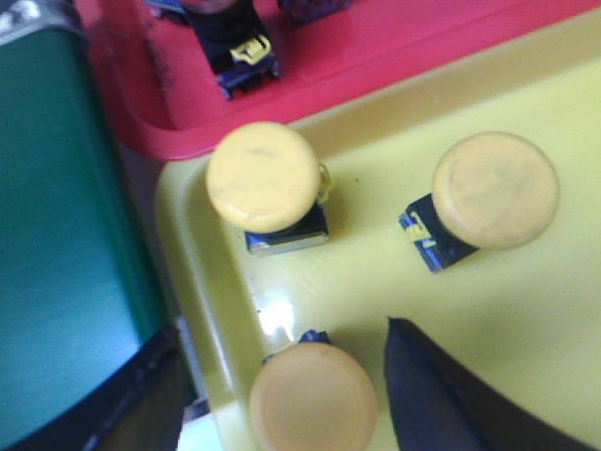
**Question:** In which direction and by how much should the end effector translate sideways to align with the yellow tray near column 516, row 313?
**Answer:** 10.1 centimeters right

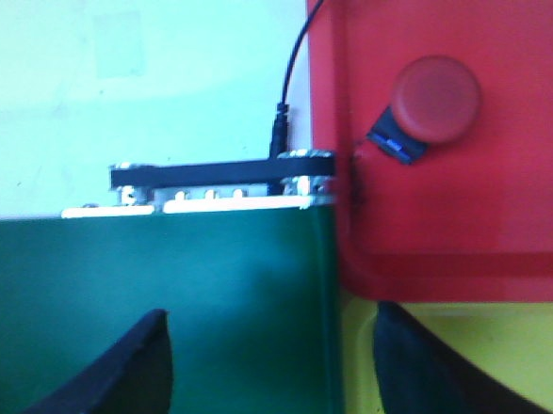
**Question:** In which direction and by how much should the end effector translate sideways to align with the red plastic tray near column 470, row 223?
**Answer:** 11.1 centimeters right

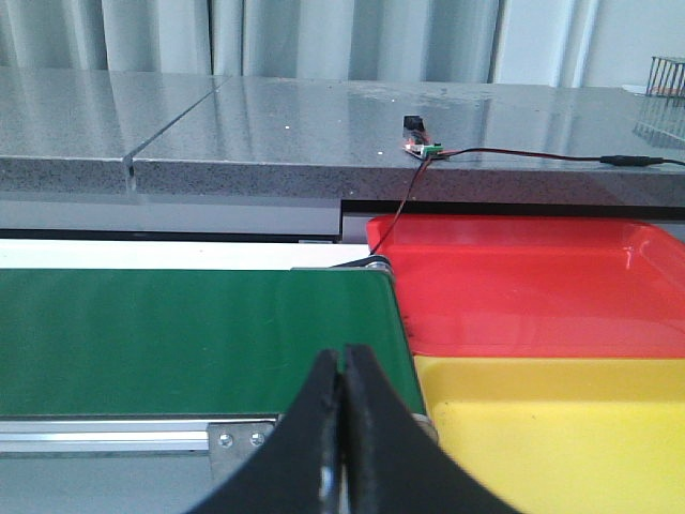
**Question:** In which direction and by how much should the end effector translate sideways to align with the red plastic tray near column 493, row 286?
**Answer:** 14.8 centimeters right

